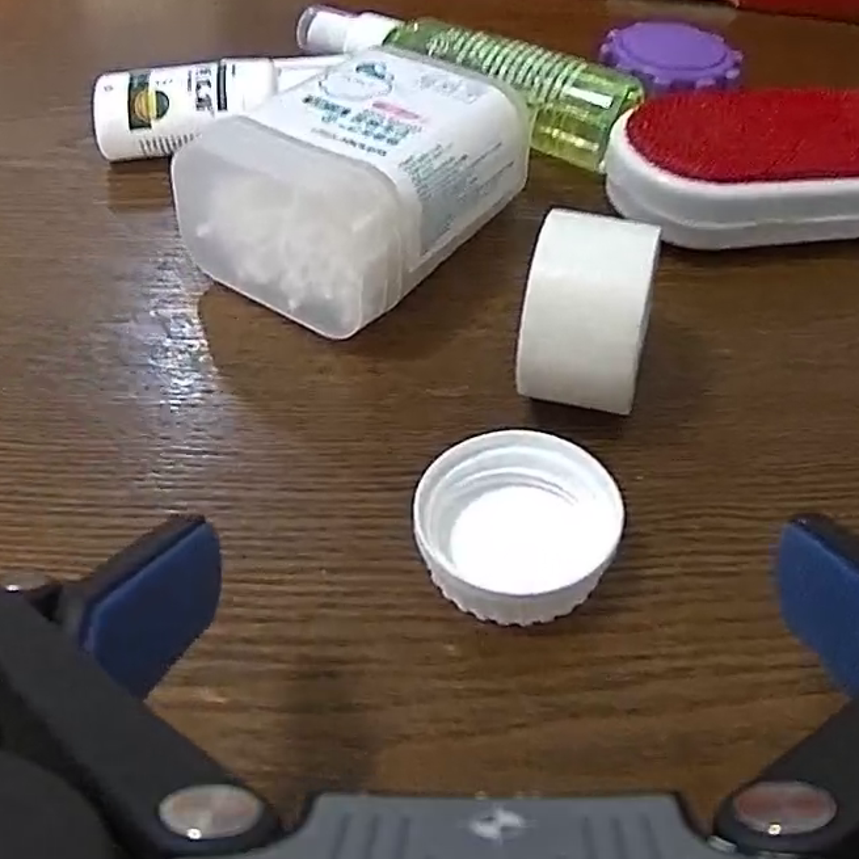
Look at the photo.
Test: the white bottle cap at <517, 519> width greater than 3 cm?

Yes

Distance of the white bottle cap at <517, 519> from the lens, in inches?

7.5 in

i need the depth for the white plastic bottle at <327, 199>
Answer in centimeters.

22.9 cm

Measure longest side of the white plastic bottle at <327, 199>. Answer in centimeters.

8.9 cm

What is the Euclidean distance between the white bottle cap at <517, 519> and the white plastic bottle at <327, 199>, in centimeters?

8.8 cm

